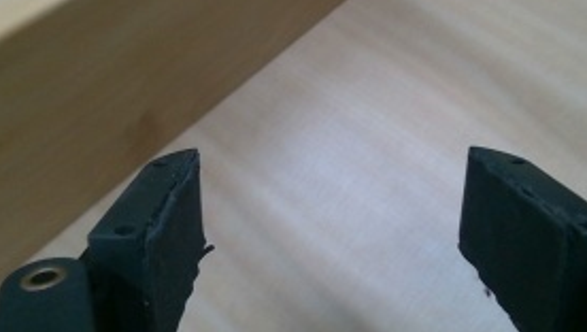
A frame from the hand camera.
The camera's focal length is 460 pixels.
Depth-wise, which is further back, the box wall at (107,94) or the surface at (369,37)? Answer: the surface at (369,37)
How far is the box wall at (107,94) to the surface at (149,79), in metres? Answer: 0.014 metres
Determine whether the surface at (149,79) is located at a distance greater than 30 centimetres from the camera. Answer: no
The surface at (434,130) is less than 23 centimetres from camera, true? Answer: yes
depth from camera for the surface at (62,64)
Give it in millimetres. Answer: 109 millimetres
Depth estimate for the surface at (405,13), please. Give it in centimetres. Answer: 20.2 centimetres
